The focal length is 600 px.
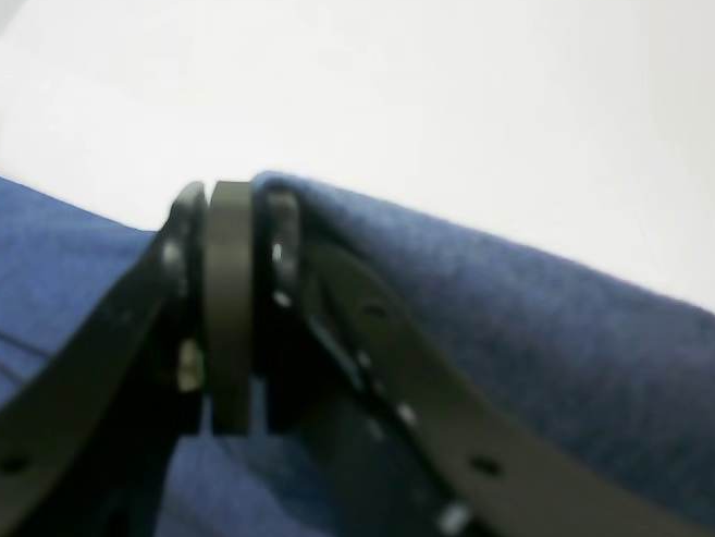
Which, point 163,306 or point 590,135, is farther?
point 590,135

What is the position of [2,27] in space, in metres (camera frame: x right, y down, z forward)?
(-0.293, -0.199, 0.454)

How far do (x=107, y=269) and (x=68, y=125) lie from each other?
0.13 metres

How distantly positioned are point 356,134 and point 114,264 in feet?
0.48

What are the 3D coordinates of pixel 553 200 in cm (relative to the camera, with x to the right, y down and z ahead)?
(8.3, -2.9, 26.9)

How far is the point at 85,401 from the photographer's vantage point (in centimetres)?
6.5

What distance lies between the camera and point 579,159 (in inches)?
10.77

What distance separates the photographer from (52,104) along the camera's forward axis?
397 millimetres

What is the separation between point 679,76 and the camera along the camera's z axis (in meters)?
0.28

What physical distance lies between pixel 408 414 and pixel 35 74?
45.6 cm

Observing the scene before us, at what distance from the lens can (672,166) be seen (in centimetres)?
26.2

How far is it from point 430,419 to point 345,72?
0.29m

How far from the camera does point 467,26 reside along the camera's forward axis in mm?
317

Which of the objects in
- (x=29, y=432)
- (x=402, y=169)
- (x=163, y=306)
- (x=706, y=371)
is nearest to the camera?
(x=29, y=432)

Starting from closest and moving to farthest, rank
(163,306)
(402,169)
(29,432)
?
(29,432) → (163,306) → (402,169)

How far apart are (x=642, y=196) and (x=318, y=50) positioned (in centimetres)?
18.7

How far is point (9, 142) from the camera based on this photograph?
39.6 cm

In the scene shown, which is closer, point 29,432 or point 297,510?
point 29,432

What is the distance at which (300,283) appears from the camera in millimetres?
94

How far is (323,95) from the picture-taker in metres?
0.33

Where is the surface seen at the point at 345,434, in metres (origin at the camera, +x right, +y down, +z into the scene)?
(-0.002, 0.022, 0.082)

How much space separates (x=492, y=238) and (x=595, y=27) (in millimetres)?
119
